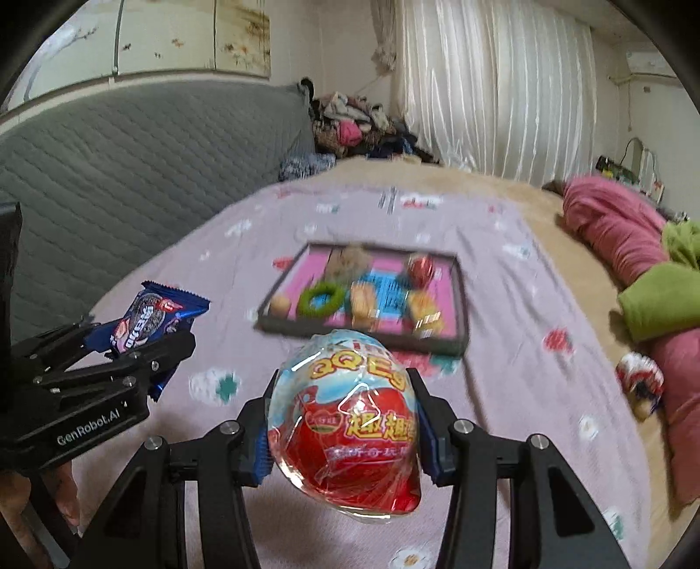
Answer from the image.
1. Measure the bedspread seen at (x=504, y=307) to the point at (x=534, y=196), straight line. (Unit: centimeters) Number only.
109.8
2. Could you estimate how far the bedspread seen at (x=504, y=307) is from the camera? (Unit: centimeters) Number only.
40.2
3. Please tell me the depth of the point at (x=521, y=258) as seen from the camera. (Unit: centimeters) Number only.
52.0
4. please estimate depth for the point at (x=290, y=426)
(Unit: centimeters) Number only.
7.6
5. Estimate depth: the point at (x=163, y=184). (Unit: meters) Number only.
0.629
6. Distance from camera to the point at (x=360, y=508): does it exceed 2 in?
Yes
